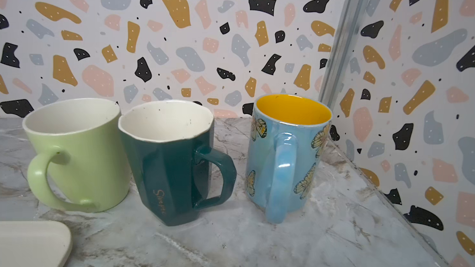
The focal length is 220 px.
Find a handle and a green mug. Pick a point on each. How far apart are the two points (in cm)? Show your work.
Handle: pixel (286, 142), depth ≈ 19.9 cm
Green mug: pixel (74, 146), depth ≈ 19.2 cm
Difference across the image ≈ 19.0 cm
Depth difference = 19.9 - 19.2 = 0.7 cm
Distance = sqrt(difference across the image^2 + depth difference^2) = sqrt(19.0^2 + 0.7^2) = 19.0 cm
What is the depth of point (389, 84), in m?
0.362
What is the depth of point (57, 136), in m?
0.183
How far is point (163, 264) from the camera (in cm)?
20.8
